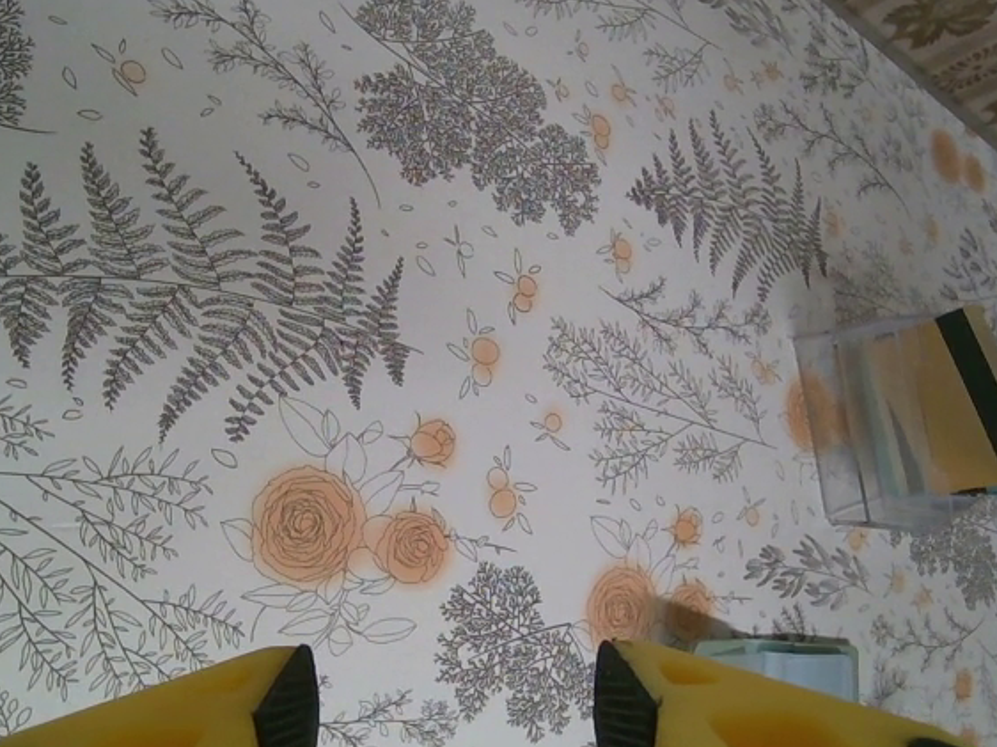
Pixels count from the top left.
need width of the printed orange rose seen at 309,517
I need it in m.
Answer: About 0.039 m, judging by the image.
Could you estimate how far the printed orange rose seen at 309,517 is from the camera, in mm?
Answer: 237 mm.
